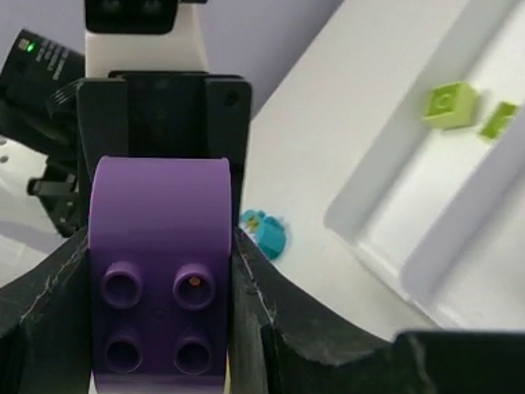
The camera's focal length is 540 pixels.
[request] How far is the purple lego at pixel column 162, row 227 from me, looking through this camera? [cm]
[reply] Approximately 12.3 centimetres.
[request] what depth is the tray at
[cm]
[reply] Approximately 38.5 centimetres.
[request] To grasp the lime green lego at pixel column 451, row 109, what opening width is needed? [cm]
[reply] Approximately 3.8 centimetres.
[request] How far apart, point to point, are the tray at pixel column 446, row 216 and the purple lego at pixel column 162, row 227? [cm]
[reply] Approximately 32.6 centimetres.
